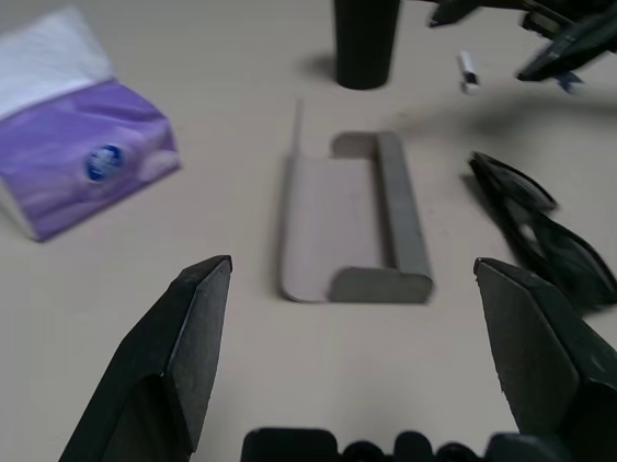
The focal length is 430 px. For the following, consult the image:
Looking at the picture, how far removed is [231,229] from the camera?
29.5cm

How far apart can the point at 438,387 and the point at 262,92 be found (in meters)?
0.35

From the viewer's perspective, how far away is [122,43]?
58.9 centimetres

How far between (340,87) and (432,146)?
146mm

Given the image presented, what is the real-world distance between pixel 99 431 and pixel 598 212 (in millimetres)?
329

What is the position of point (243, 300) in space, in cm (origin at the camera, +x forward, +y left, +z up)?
(24.9, 3.7, -4.0)

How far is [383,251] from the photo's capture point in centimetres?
27.5

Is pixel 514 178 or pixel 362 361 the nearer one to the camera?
pixel 362 361

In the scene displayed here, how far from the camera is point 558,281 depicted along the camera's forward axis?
24.1 centimetres

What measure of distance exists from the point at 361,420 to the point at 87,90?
285mm

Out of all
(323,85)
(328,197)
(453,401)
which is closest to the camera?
(453,401)

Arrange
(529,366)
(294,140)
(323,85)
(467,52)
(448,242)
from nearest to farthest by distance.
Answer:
1. (529,366)
2. (448,242)
3. (294,140)
4. (323,85)
5. (467,52)

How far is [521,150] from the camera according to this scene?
356mm

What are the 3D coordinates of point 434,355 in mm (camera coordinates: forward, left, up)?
(217, -64, -63)

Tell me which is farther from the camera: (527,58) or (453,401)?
(527,58)

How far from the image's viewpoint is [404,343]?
0.732 feet

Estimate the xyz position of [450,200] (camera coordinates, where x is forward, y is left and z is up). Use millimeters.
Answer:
(310, -103, 22)

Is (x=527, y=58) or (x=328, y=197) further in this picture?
(x=527, y=58)

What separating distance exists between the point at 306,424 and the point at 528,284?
0.440 ft

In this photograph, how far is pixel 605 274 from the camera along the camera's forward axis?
0.24 meters

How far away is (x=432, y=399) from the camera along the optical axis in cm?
20.0

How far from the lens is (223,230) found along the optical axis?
0.967 ft

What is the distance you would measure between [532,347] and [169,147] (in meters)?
0.30
